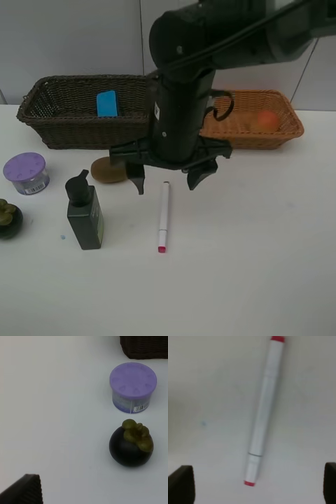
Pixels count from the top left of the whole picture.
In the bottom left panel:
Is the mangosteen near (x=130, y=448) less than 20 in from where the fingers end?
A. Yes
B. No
A
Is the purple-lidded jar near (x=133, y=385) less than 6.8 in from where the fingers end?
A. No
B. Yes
A
